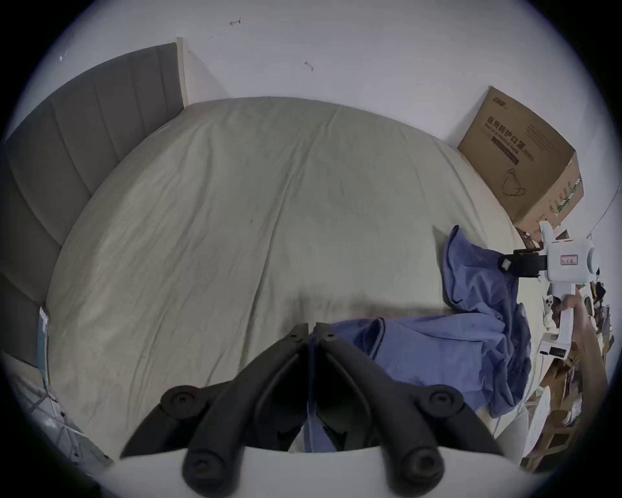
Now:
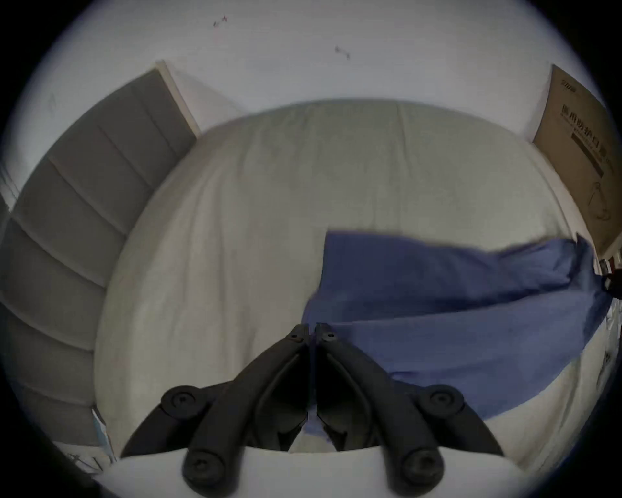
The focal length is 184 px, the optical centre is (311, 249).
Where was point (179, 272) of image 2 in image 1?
[181, 159]
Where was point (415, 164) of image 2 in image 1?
[330, 130]
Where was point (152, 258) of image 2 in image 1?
[155, 158]
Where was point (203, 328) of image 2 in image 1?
[195, 176]
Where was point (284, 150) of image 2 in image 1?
[255, 117]
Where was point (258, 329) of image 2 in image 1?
[231, 172]
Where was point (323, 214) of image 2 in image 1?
[272, 140]
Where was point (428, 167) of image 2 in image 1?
[338, 132]
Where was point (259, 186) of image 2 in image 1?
[239, 129]
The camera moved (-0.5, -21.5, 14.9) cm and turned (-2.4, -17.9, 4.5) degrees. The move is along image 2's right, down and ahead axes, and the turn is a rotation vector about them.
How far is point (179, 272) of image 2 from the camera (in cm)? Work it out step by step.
Same point in image 1: (181, 159)
Lens distortion: too large to triangulate
Depth by eye: about 20.8 cm
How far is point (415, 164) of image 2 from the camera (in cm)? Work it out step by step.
Same point in image 1: (330, 130)
Lens distortion: too large to triangulate
Depth by eye: about 23.2 cm
